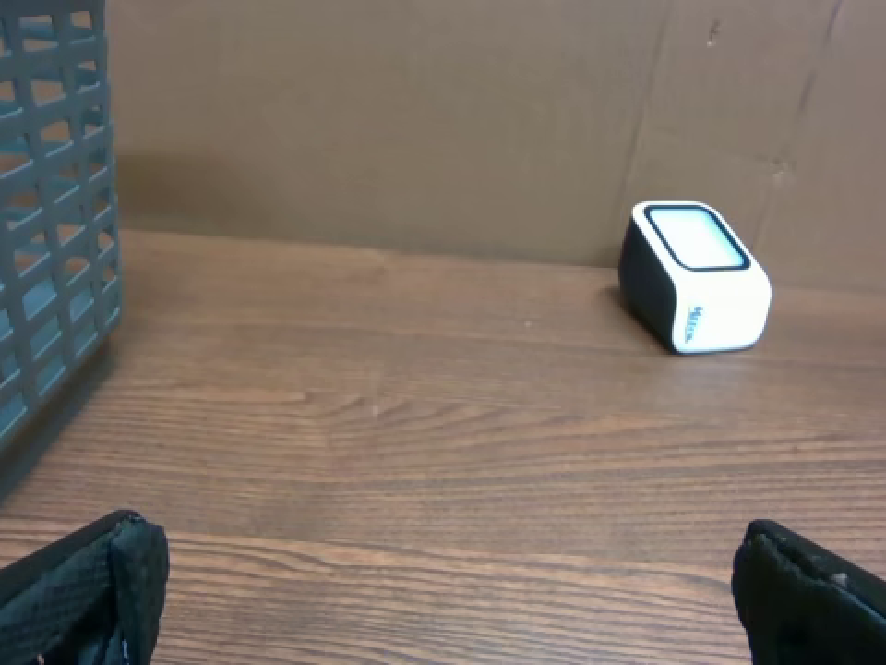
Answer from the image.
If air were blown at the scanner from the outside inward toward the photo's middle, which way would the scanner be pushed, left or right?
Left

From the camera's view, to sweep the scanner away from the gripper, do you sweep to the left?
No

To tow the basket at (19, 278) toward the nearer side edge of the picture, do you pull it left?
Yes

